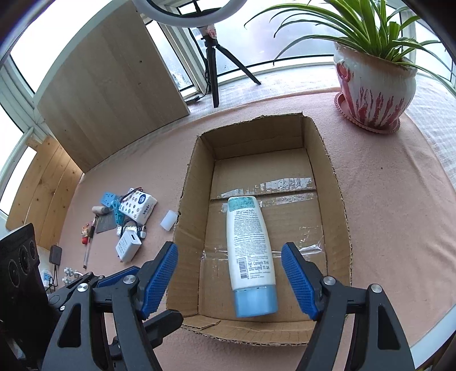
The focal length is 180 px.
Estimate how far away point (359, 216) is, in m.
0.181
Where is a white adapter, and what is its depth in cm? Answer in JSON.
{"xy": [128, 244], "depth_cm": 24.9}
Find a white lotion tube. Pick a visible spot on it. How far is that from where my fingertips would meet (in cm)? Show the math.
Where the fingertips would meet: at (230, 247), depth ≈ 12.9 cm
White lotion tube: at (252, 274), depth ≈ 16.2 cm
Forward = object depth - fingertip depth = 16.2 - 12.9 = 3.3 cm
Right of the fingertips ≈ 2.3 cm
Down from the fingertips ≈ 3.9 cm
Total distance = √(forward² + right² + down²) = √(3.3² + 2.3² + 3.9²) = 5.6 cm
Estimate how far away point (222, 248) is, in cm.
22.2
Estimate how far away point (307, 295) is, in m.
0.067
